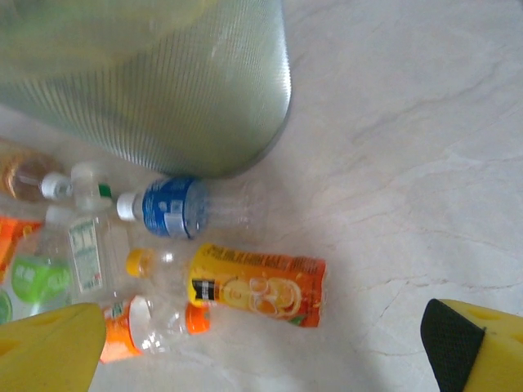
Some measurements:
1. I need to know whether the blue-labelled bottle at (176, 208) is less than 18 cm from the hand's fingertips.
No.
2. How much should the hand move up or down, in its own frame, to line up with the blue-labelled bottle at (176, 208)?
Down: 7.7 cm.
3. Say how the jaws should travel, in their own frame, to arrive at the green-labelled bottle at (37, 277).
Left: 24.1 cm, down: 15.8 cm, forward: 20.2 cm.
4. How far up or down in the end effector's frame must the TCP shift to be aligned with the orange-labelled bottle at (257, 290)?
Down: 12.5 cm.
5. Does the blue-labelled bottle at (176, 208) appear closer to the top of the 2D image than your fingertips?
Yes.
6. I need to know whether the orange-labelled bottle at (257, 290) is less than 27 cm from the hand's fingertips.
Yes.
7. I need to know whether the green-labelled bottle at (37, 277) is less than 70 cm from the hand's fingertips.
Yes.
